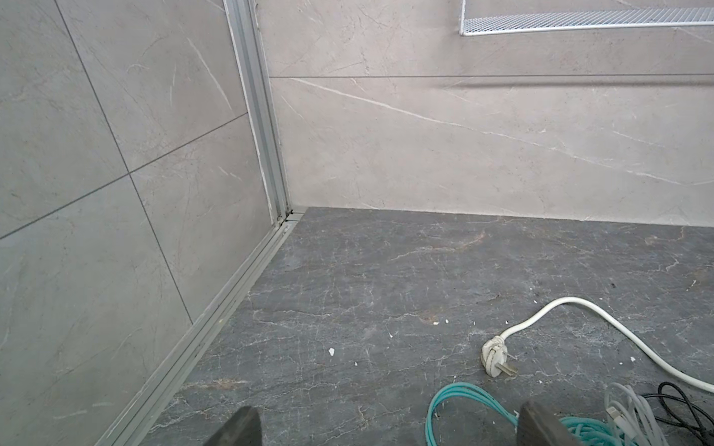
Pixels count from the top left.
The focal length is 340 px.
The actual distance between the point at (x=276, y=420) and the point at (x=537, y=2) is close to 60.7cm.
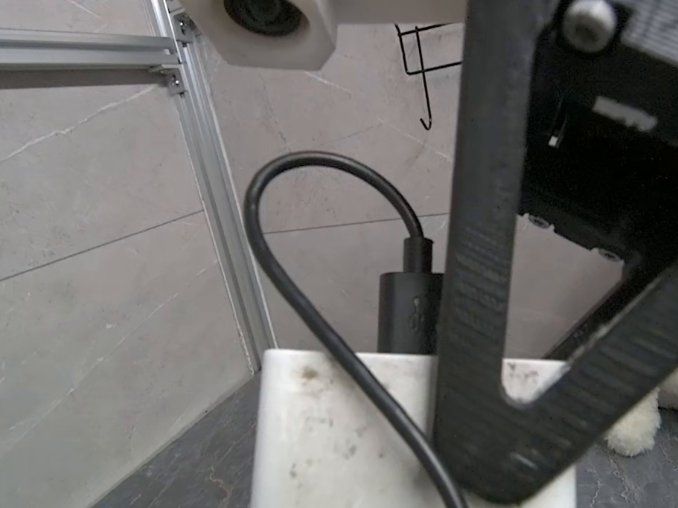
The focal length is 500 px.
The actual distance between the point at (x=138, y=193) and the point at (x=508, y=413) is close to 65.3cm.
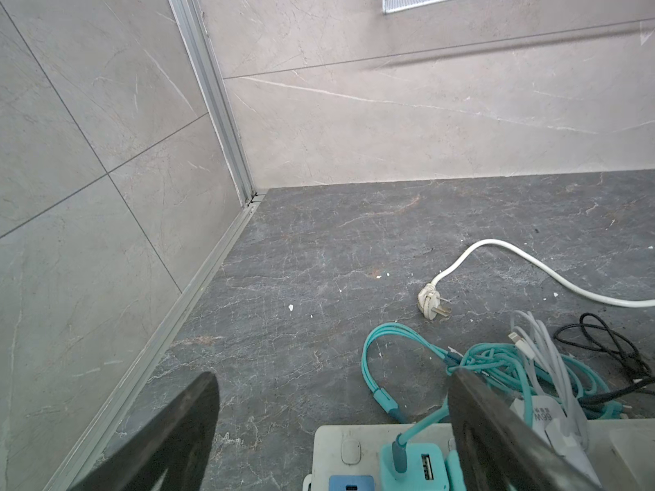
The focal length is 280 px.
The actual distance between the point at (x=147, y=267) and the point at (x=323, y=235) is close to 28.3cm.
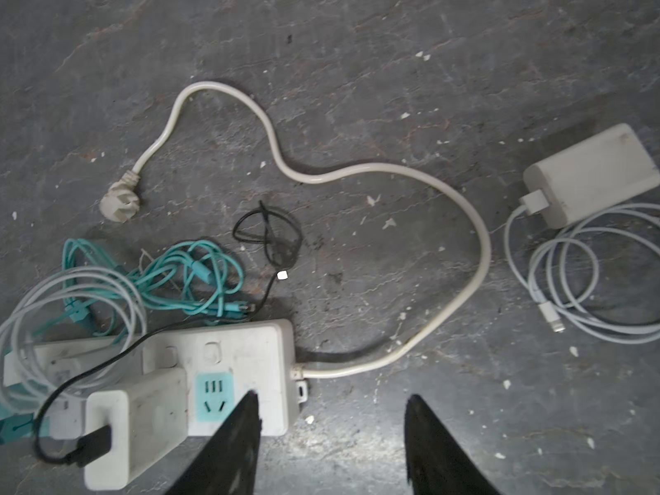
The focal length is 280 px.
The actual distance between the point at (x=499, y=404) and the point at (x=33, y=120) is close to 58.4cm.
